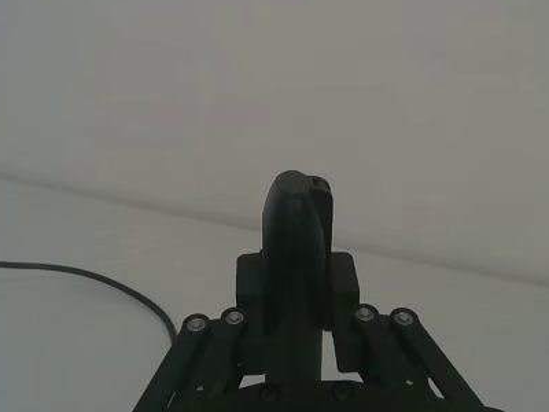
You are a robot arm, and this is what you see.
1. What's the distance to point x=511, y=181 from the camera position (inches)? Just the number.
17.0
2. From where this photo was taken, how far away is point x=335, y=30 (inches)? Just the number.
16.5
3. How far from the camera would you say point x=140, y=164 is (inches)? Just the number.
21.6
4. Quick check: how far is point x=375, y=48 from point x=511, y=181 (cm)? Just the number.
15.2
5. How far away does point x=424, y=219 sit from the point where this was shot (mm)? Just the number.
476
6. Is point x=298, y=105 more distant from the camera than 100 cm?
no
